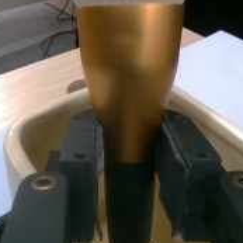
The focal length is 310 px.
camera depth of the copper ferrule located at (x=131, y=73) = 7.5cm.
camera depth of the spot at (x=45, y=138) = 10.3cm.
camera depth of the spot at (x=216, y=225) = 7.0cm.
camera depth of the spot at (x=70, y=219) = 6.6cm.
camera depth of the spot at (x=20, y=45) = 165.1cm.
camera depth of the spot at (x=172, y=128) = 9.0cm.
